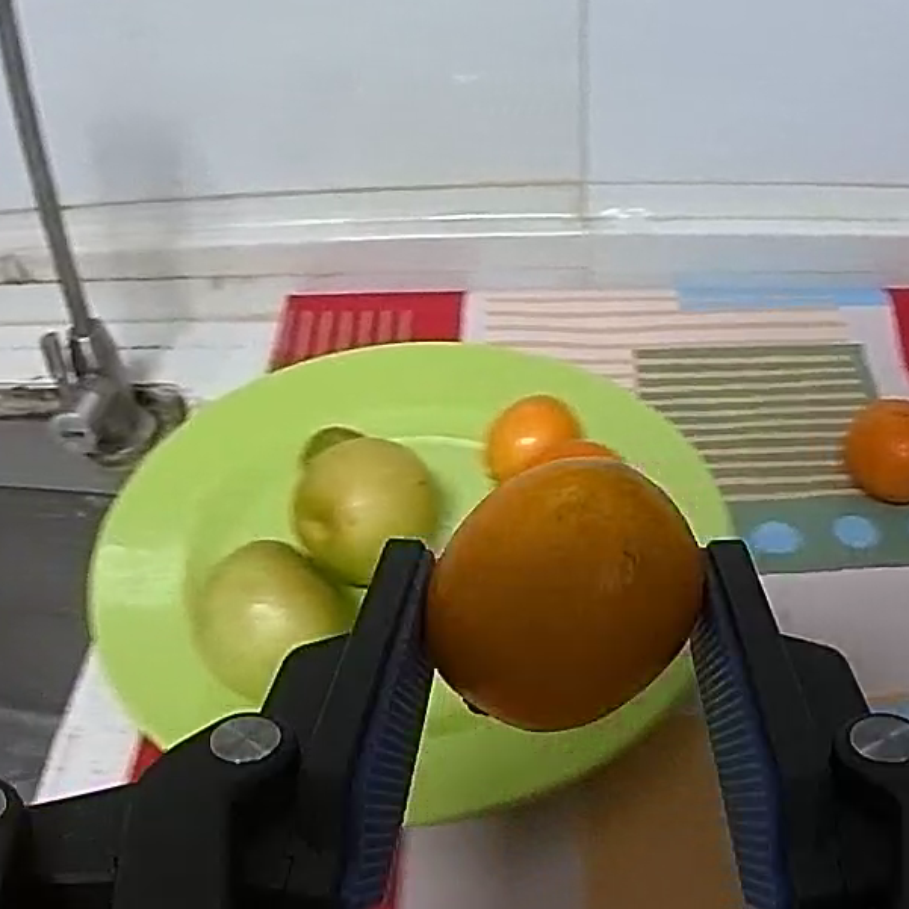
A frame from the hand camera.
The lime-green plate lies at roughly 13.0 inches from the camera.
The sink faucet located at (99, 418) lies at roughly 14.2 inches from the camera.
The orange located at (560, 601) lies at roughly 3.9 inches from the camera.
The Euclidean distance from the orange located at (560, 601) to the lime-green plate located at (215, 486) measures 10.5 inches.
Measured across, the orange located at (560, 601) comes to 1.3 inches.
